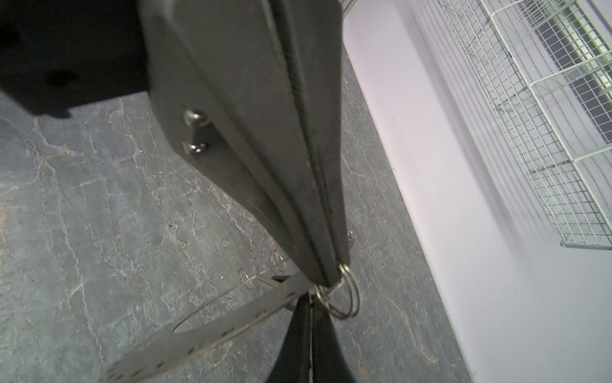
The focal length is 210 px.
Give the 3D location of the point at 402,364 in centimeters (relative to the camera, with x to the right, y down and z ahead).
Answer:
(17.0, 30.9, 39.3)

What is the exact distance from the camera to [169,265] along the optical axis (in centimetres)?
25.1

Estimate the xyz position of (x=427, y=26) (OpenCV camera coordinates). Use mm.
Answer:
(300, -375, 545)

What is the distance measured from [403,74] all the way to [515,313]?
58.5 cm

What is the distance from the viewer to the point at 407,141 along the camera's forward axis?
599mm

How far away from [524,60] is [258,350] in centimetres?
64.8

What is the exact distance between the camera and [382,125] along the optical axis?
641mm

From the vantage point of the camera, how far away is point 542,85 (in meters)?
0.392

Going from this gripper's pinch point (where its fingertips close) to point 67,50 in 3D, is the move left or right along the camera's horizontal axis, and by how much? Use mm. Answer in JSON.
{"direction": "left", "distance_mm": 43}

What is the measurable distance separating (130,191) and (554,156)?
1.797 feet

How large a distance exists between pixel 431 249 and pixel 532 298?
19.2cm

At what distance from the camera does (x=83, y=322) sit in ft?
0.659

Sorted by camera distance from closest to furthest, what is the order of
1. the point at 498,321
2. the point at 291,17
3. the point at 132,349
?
the point at 291,17, the point at 132,349, the point at 498,321

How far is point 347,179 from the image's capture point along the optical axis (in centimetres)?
48.3

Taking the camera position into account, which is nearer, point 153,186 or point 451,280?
point 153,186

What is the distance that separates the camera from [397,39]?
600mm

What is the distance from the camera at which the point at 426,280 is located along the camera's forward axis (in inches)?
20.41

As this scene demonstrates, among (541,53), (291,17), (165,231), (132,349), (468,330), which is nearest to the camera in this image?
(291,17)

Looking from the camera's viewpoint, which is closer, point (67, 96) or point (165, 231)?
point (67, 96)

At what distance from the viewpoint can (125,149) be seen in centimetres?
26.6

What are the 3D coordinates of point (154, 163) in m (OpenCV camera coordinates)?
(-0.201, -0.024, 0.278)

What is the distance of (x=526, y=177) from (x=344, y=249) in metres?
0.557

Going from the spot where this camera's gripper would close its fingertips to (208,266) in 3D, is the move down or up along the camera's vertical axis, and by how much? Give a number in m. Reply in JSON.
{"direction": "down", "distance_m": 0.048}

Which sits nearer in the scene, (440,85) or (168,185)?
(168,185)

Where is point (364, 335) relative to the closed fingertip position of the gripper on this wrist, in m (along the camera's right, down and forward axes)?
(0.097, 0.193, 0.274)

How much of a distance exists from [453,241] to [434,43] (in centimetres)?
46.3

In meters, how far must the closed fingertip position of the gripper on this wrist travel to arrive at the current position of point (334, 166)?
0.064
